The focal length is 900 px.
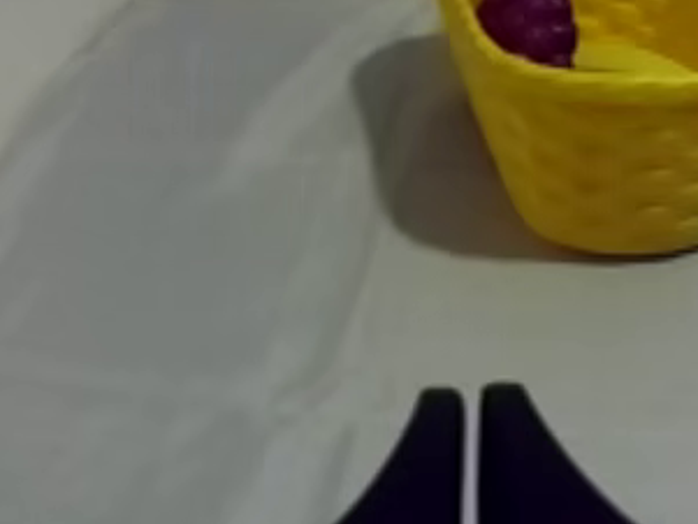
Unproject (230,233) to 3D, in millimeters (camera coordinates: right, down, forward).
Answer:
(-63, -15, 474)

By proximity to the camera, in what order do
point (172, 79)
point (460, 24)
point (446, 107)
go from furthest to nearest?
point (172, 79) > point (446, 107) > point (460, 24)

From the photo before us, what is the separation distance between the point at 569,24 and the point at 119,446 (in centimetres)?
31.7

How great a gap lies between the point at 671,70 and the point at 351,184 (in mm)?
211

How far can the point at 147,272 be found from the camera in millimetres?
456

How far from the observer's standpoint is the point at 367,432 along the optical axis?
0.360 metres

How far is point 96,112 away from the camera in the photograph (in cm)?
59.6

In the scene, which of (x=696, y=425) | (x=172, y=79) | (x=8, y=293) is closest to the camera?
(x=696, y=425)

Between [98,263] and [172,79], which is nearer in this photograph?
[98,263]

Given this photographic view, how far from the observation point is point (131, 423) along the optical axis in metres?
0.378

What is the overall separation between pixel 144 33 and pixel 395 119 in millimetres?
256

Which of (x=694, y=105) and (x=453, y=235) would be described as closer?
(x=694, y=105)

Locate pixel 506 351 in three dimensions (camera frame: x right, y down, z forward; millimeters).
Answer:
(68, 39, 385)

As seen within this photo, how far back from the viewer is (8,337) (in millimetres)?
431

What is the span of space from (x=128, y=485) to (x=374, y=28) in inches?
15.83

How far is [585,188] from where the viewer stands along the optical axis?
1.292ft

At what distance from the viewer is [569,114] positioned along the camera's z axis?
1.215 ft

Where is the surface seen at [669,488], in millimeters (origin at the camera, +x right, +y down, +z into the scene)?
(119, 87, 317)

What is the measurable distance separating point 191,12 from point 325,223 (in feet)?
1.029

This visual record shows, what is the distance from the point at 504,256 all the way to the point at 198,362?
155mm

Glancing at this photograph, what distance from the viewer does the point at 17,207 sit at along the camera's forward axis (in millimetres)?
520

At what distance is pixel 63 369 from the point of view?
0.408 meters

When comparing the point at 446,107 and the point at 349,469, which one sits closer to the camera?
the point at 349,469
